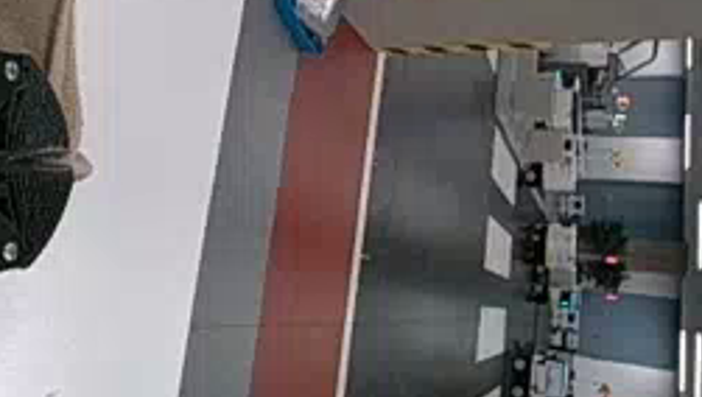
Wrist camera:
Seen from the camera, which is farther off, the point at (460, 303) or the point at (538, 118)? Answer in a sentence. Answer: Looking at the point at (460, 303) and the point at (538, 118), the one further back is the point at (538, 118).
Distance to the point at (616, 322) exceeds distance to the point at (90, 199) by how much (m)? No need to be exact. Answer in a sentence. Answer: Compared with the point at (90, 199), the point at (616, 322) is farther from the lens by 13.8 meters.
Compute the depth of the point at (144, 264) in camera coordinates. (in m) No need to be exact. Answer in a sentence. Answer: The camera is separated from the point at (144, 264) by 0.3 meters.
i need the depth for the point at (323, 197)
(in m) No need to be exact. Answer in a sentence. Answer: The image puts the point at (323, 197) at a depth of 2.7 meters.
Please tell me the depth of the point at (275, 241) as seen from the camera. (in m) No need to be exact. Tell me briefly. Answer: The depth of the point at (275, 241) is 2.3 meters.
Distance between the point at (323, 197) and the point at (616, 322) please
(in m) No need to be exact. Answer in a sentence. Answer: Measured in 3D, the distance from the point at (323, 197) to the point at (616, 322) is 13.1 meters.
